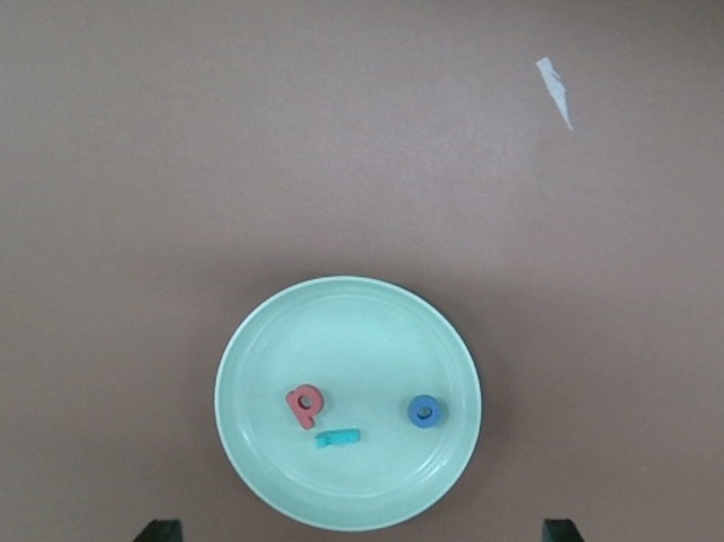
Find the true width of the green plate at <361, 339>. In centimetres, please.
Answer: The width of the green plate at <361, 339> is 19.8 centimetres.
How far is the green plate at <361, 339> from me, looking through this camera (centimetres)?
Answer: The distance between the lens and the green plate at <361, 339> is 46.2 centimetres.
